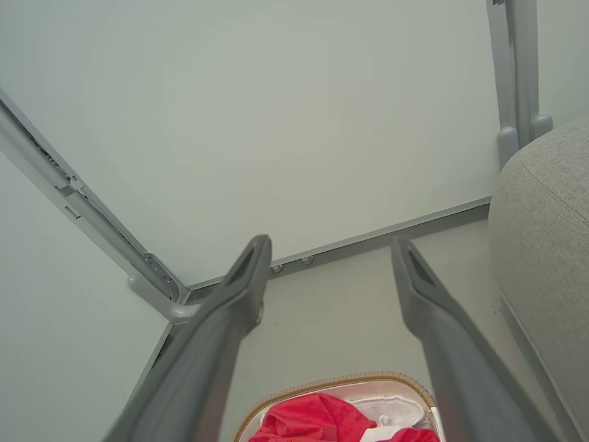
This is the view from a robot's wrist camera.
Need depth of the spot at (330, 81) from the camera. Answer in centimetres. 53.9 centimetres from the camera.
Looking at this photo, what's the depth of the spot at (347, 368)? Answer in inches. 21.7 inches from the camera.
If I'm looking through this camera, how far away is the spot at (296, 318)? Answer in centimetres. It's 70.8 centimetres away.
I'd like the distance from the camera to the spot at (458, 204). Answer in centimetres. Roughly 64.4 centimetres.
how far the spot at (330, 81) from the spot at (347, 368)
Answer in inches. I get 20.9 inches.
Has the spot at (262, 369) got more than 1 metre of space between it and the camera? Nope
